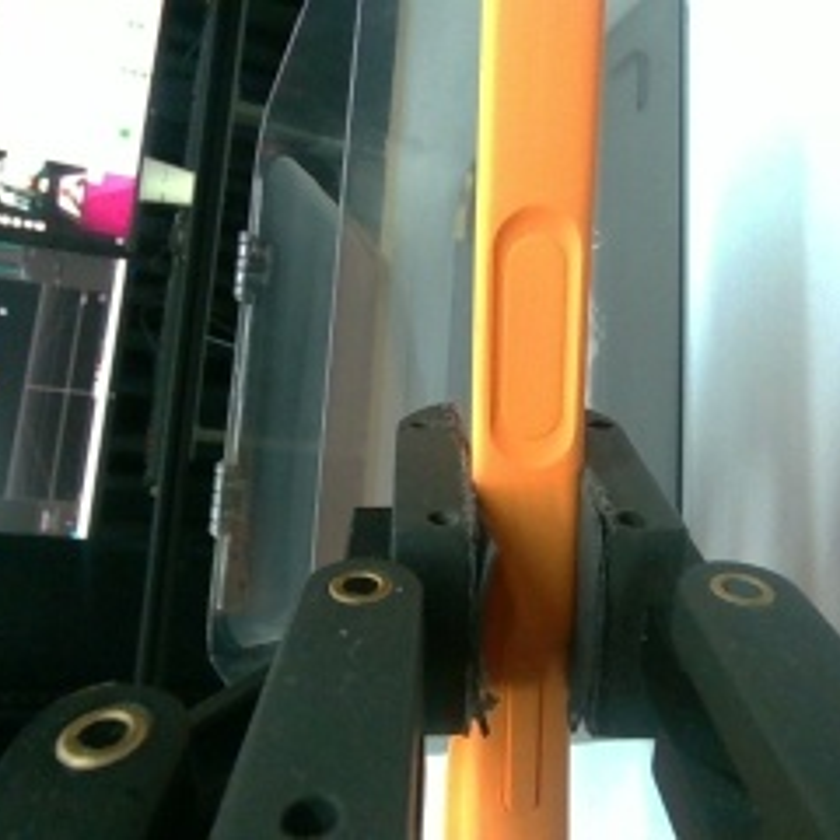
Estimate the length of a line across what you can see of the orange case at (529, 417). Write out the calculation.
Physical span ≈ 1.2 cm
Endpoints: (475, 416), (584, 420)
Span in the image = √((584 - 475)² + (420 - 416)²) = 109 px
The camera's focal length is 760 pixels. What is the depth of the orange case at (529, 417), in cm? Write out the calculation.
Depth = focal length · physical span / span in the image = 760 · 1.2 / 109 = 8.4 cm
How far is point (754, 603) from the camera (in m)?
0.071
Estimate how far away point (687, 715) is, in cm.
7.3
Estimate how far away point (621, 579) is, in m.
0.081
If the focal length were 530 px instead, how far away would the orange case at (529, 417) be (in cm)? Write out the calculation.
Depth = focal length · physical span / span in the image = 530 · 1.2 / 109 = 5.8 cm
